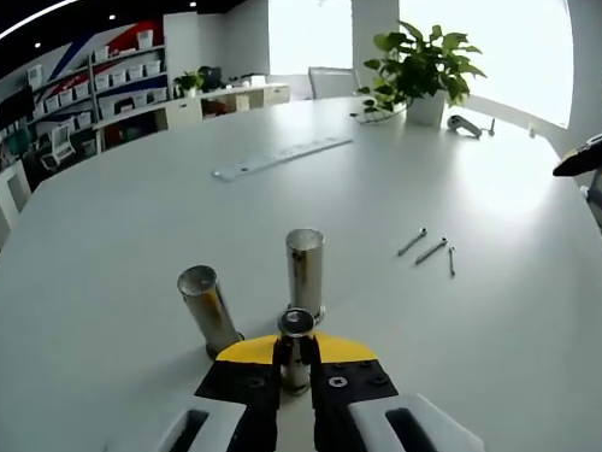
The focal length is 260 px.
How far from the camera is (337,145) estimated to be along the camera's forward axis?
1.594 ft

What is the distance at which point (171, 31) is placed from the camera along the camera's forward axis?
3.39 m

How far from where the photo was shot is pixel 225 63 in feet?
14.48

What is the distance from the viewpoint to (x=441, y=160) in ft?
1.42

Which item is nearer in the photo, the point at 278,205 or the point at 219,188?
the point at 278,205

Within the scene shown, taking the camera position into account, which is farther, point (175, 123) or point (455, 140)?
point (175, 123)

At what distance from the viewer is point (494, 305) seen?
0.519 feet

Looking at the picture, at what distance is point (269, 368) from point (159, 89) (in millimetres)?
5160

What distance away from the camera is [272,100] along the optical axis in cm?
285.7

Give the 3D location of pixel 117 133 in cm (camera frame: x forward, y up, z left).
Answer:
(342.0, 163.9, 321.1)

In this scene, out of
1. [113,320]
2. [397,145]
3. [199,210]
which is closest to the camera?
[113,320]

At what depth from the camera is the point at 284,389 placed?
0.12 metres

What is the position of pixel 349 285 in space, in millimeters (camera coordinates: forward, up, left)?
(190, -45, -38)

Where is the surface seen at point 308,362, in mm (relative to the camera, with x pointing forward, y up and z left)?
(103, -61, -4)

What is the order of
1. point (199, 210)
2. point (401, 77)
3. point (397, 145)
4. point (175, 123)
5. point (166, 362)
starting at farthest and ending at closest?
point (175, 123) > point (401, 77) > point (397, 145) > point (199, 210) > point (166, 362)

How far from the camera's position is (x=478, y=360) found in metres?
0.12

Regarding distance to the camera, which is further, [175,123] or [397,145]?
[175,123]

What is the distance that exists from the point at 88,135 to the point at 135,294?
4951 mm

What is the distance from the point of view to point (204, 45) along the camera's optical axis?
12.889 ft

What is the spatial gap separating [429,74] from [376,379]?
820 mm

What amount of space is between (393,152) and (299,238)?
0.40m

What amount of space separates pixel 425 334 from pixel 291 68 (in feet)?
13.19

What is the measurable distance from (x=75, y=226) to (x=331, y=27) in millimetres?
3470
